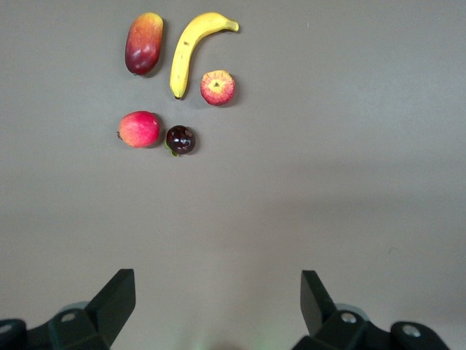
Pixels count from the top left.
How is the apple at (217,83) positioned relative to the gripper's fingertips? Answer with x, y, z in centimetres, where the camera axes are x right, y up, z backward.
(-2.4, 24.3, -37.6)
